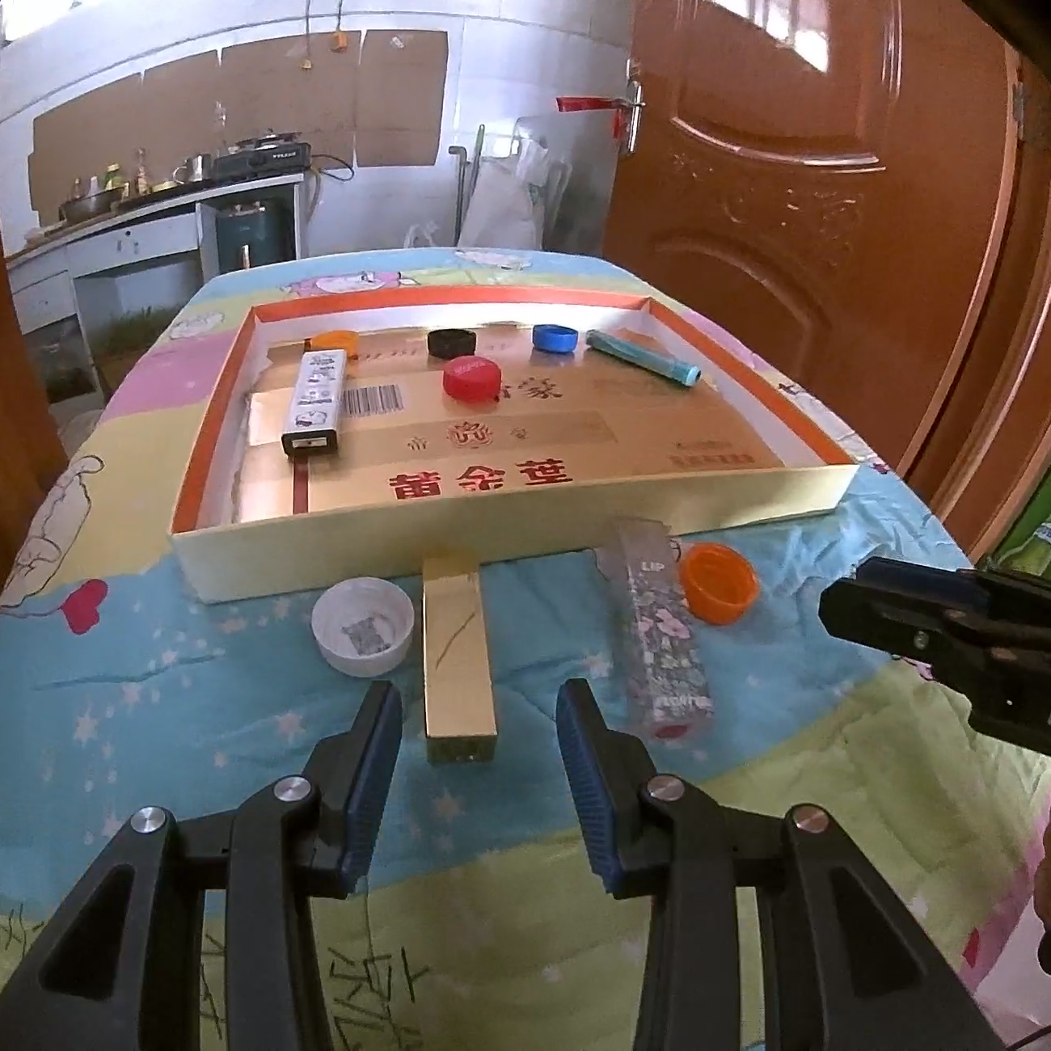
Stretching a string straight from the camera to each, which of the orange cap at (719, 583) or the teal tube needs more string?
The teal tube.
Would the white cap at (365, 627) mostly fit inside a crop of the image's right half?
No.
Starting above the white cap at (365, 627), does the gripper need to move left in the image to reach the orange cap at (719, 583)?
No.
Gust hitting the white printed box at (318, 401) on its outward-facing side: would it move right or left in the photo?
Right.
